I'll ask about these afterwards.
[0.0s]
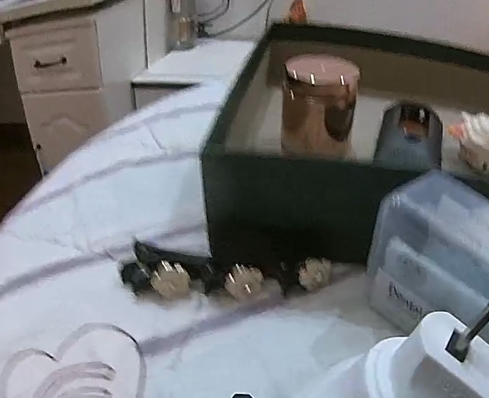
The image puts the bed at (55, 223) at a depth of 22.3 cm.
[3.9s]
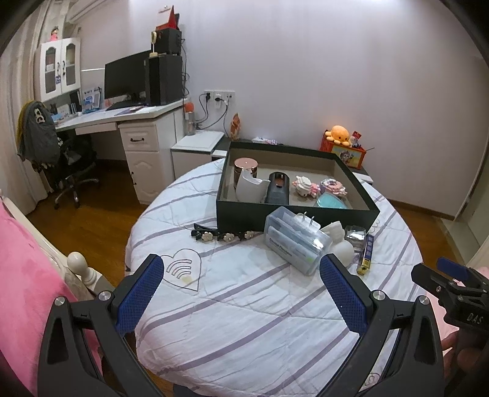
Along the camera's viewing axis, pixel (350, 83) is 106.0 cm out.
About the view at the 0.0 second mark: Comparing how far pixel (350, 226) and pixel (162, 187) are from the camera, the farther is pixel (162, 187).
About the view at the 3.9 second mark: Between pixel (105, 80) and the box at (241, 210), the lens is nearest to the box at (241, 210).
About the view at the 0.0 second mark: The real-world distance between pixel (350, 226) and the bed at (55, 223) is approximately 15.7 cm.
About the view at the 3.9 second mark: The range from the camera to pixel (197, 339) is 15.8 cm.
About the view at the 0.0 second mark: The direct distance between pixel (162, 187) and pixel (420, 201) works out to 15.0 cm.
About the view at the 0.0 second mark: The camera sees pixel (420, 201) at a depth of 13.9 cm.
